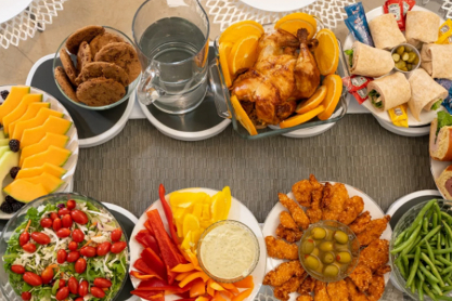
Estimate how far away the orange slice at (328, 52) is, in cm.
118.7
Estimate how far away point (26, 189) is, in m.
1.185
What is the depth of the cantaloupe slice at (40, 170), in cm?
120.0
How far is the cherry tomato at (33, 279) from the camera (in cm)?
113.1
